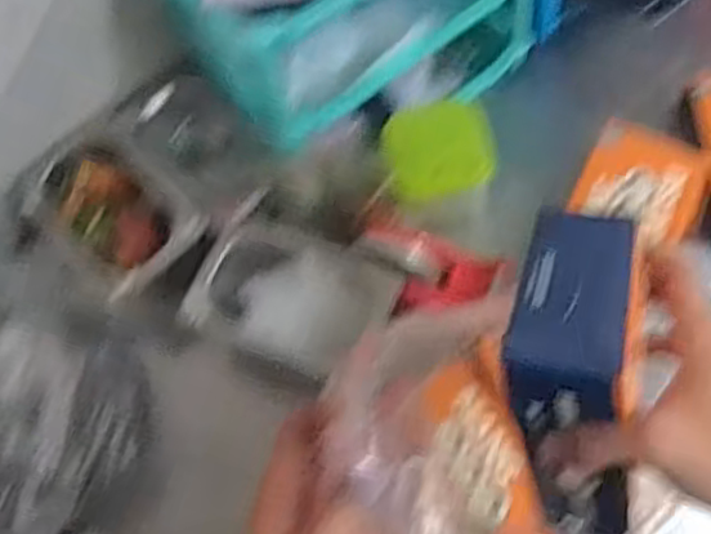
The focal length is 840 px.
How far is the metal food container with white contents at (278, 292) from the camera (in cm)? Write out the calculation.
Edges: (219, 238), (386, 321)
Physical size: about 17.3 cm
Size in pixels = sqrt((386 - 219)^2 + (321 - 238)^2) = 186 px
Depth = focal length * physical size / size in pixels = 840 * 17.3 / 186 = 78.1 cm
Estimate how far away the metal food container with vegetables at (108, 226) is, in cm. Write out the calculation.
Edges: (15, 178), (175, 280)
Physical size: about 18.3 cm
Size in pixels = sqrt((175 - 15)^2 + (280 - 178)^2) = 190 px
Depth = focal length * physical size / size in pixels = 840 * 18.3 / 190 = 80.9 cm
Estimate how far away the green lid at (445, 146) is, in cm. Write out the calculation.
Edges: (382, 166), (493, 136)
Physical size: about 11.1 cm
Size in pixels = sqrt((493 - 382)^2 + (166 - 136)^2) = 115 px
Depth = focal length * physical size / size in pixels = 840 * 11.1 / 115 = 81.1 cm
